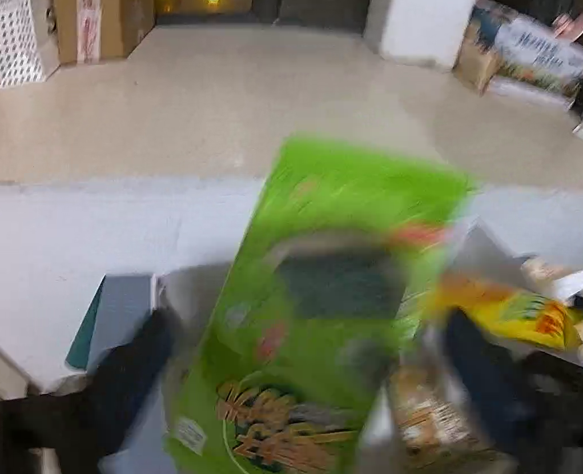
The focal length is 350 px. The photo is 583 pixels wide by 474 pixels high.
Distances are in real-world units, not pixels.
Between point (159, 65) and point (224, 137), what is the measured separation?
0.241 m

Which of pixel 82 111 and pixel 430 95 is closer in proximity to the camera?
pixel 82 111

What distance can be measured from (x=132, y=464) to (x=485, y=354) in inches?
11.18

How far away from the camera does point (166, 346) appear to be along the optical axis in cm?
10.8

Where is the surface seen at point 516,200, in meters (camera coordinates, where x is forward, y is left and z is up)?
(0.341, -0.257, 0.038)

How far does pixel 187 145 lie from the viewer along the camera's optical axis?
316 mm

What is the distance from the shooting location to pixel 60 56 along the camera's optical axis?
17.25 inches

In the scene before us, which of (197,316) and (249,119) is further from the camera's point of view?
(249,119)

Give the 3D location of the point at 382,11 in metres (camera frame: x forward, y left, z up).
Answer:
(0.532, -0.163, 0.411)

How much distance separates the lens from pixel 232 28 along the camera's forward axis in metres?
0.616

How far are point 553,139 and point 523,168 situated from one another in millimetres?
191

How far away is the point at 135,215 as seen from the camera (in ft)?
0.981

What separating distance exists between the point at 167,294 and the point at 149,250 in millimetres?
109

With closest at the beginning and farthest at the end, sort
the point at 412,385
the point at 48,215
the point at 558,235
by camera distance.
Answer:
the point at 412,385 → the point at 48,215 → the point at 558,235

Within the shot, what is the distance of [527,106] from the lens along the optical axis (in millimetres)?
537

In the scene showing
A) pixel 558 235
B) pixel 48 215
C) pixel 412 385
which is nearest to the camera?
pixel 412 385

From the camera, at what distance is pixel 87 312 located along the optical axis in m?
0.403

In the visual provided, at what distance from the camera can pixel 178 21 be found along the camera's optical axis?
0.623 m

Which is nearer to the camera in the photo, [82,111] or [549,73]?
[82,111]

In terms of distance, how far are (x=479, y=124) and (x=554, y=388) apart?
0.421 metres

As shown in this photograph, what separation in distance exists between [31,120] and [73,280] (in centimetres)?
20.7

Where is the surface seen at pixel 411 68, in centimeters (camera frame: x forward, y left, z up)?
(55.6, -21.6, 30.2)

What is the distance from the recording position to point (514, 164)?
367mm
